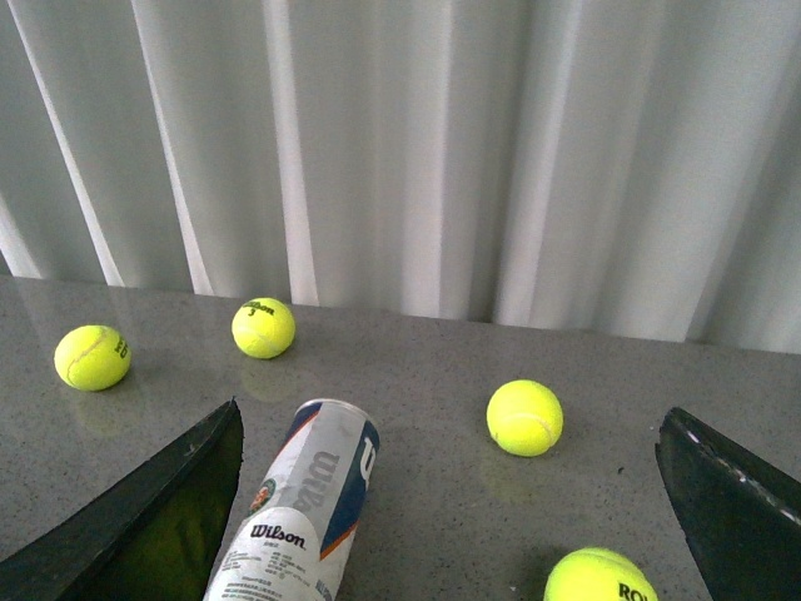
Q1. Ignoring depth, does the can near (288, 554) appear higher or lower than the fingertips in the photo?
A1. The can near (288, 554) is lower in the photo.

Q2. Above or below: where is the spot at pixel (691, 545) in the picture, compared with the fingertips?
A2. The spot at pixel (691, 545) appears below the fingertips in the picture.

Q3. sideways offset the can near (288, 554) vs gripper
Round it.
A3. Just about 3 inches to the left.

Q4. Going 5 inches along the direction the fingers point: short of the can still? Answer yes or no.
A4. No

